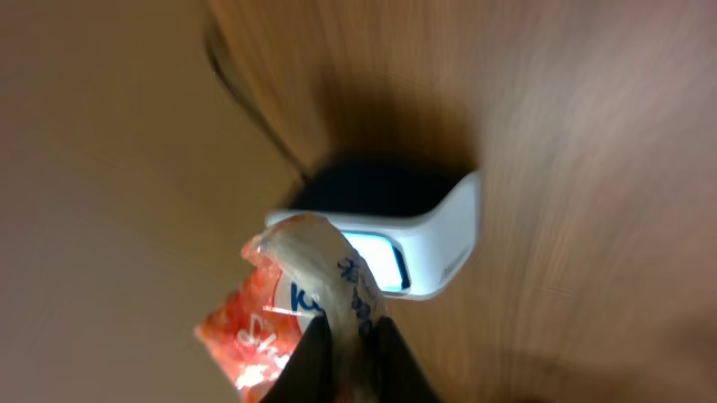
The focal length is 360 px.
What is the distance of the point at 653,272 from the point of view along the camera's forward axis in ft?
0.684

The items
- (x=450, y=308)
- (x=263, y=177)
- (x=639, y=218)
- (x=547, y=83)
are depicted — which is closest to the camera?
(x=547, y=83)

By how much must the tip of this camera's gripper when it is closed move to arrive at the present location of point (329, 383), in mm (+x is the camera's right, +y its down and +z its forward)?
(-5, 3, -20)

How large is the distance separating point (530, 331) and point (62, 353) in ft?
1.250

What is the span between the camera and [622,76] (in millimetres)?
144

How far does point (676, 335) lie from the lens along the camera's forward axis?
23.5 cm

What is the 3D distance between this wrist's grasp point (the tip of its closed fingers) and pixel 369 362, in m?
0.013

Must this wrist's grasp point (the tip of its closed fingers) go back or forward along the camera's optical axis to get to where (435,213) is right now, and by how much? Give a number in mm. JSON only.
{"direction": "forward", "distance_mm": 107}

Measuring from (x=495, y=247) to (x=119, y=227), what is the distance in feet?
0.893

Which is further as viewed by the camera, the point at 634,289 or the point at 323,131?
the point at 323,131

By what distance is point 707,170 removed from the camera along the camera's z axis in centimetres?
15.2

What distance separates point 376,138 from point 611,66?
15.0 centimetres

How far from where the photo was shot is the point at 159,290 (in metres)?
0.279

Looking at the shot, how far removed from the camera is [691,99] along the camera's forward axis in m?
0.136

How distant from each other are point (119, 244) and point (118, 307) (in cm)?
4.8

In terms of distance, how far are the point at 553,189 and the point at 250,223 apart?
25.1 cm

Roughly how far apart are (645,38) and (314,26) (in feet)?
0.540

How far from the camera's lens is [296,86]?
276 millimetres

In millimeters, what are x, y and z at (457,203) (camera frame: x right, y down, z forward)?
(58, 2, 207)

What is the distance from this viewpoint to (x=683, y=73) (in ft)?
0.432

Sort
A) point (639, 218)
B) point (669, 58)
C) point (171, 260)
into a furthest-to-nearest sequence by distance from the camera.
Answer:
1. point (171, 260)
2. point (639, 218)
3. point (669, 58)

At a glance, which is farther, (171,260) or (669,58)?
(171,260)

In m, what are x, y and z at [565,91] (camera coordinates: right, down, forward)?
(0.094, -0.049, 0.162)

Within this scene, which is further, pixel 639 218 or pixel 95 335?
pixel 95 335

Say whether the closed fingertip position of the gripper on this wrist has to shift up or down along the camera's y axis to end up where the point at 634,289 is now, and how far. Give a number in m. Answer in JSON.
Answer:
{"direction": "down", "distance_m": 0.021}

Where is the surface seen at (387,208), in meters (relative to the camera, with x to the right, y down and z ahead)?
(0.019, 0.005, 0.214)

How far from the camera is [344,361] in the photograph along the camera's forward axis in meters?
0.080
